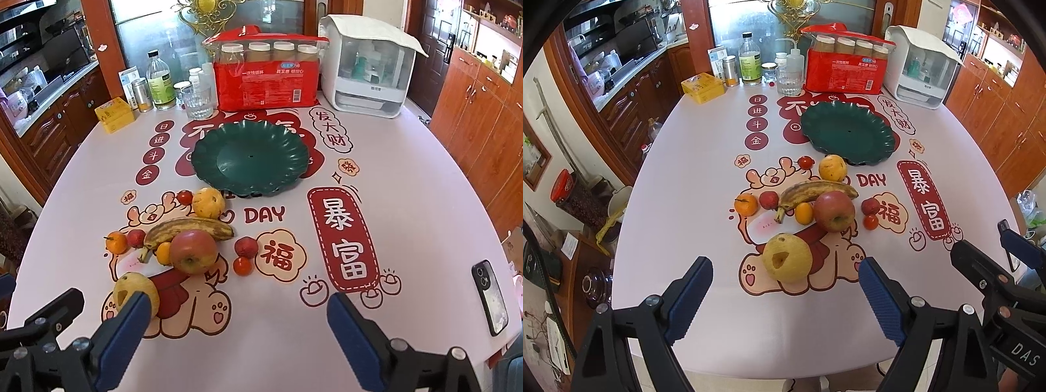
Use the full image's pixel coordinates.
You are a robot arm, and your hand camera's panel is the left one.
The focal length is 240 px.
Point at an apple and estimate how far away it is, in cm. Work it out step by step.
Position in the image: (193, 251)
Edge pixels: (169, 253), (218, 251)
Span in pixels = √((218 - 169)² + (253 - 251)²) = 49 px
True span ≈ 7.0 cm
Distance from the camera = focal length × true span / span in pixels = 240 × 7.0 / 49 = 34.3 cm
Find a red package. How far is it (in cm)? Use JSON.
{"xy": [265, 83], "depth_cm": 54.7}
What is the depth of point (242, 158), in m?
0.489
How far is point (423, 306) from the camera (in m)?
0.290
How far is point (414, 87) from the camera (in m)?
1.977
